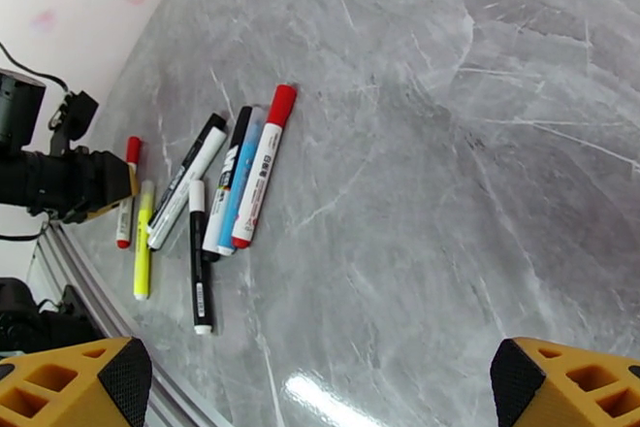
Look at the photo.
Relative to the jaws, the side-to-side position of the yellow highlighter near (147, 187) is 0.19 metres left.
Lining my fingers up with the red cap near (285, 95) takes a sideways move of 0.03 metres left.
